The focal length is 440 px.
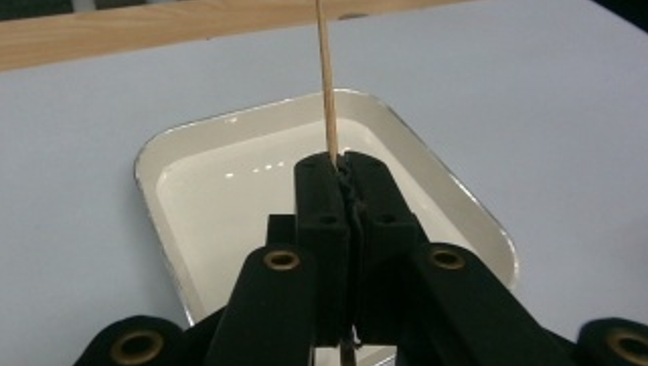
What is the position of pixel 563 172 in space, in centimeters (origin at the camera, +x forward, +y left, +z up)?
(28.5, -15.0, 0.6)

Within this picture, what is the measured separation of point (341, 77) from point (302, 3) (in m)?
0.147

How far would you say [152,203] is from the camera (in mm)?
203

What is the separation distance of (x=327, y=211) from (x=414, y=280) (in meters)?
0.020

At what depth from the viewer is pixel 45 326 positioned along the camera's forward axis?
170 millimetres

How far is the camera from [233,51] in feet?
1.029

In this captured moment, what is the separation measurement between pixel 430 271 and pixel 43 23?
15.13 inches

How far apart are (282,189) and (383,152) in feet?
0.228

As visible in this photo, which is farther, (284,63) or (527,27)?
(527,27)

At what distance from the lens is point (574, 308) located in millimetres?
220

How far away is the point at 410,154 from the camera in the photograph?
0.838 ft

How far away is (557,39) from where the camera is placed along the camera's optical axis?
402 mm

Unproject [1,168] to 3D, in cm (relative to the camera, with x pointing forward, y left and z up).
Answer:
(21.5, 16.7, 0.7)

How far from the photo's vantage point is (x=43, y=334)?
16.8cm

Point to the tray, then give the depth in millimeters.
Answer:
(201, 185), 228 millimeters

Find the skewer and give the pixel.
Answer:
[325, 75]

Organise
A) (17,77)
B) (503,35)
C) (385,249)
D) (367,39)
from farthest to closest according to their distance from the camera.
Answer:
(503,35), (367,39), (17,77), (385,249)

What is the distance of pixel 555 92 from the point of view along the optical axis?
345mm
